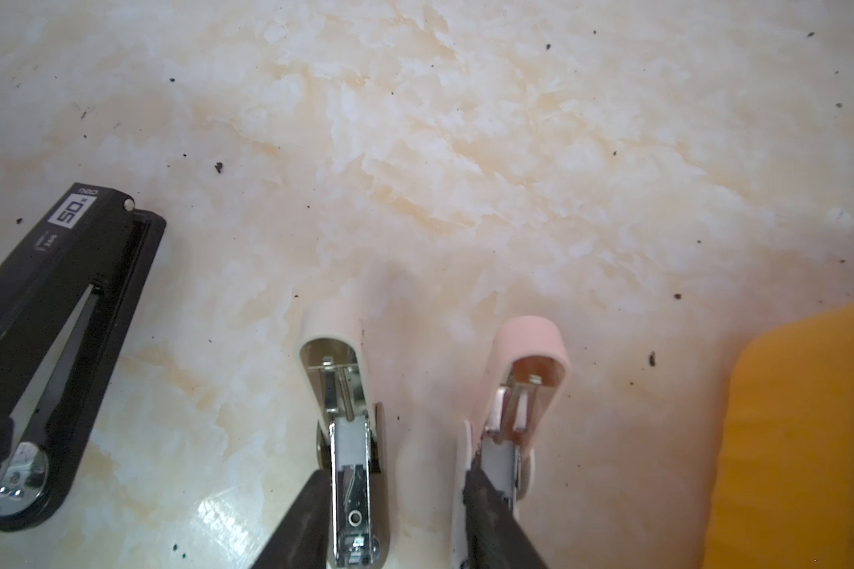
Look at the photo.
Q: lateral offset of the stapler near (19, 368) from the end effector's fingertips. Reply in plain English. Best guess: 15.1 centimeters left.
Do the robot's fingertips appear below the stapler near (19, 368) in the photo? Yes.
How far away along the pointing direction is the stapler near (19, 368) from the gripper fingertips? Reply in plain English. Close to 4.8 centimeters.
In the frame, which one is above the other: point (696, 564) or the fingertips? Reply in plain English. The fingertips appear above point (696, 564) in the frame.
